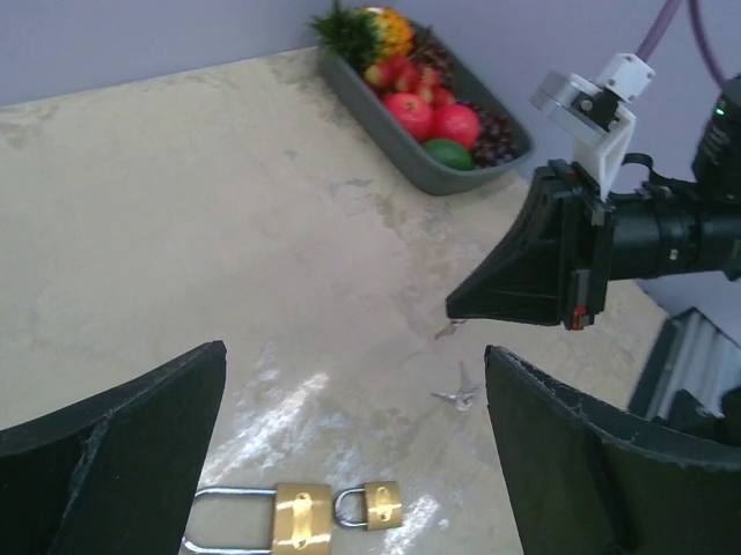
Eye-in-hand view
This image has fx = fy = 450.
real length of the padlock at column 384, row 509? 56 millimeters.
camera to the padlock at column 384, row 509 distance pls 373 millimeters.
